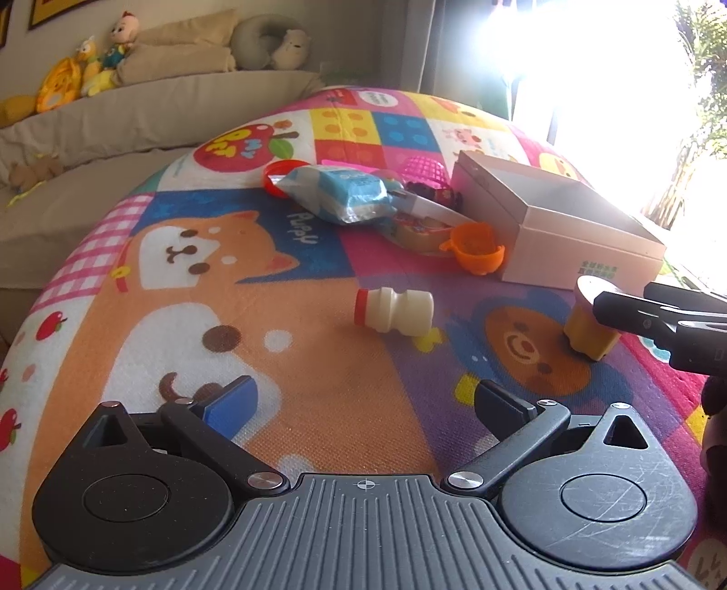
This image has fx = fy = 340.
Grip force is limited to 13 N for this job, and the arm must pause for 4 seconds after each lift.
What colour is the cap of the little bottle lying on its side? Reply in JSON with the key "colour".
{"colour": "red"}
what's the real distance the small white bottle seen at <394, 311> to the blue packet seen at <339, 193>
(Unit: cm) Leave out the unit.
14.0
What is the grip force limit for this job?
13 N
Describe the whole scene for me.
A robot gripper is in front of a surface covered with a colourful cloth printed with cartoon animals and fruit. Several small items lie on the cloth, including a little bottle, a shiny packet and an open box, and another gripper reaches in from the right. Behind it are a beige sofa with toys and cushions on it and a bright window.
